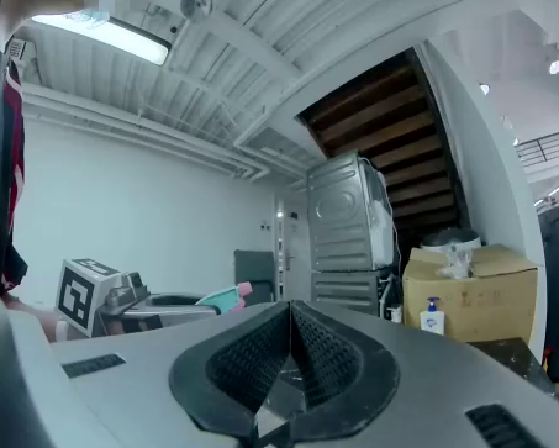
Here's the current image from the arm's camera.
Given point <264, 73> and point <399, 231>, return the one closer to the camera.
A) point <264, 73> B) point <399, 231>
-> A
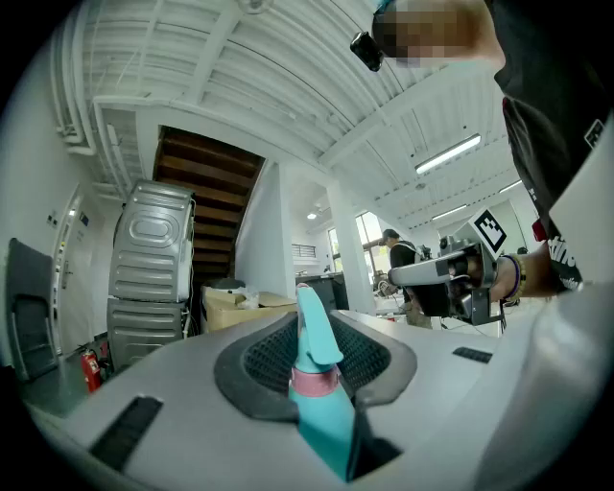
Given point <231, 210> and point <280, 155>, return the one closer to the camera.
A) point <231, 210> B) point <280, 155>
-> B
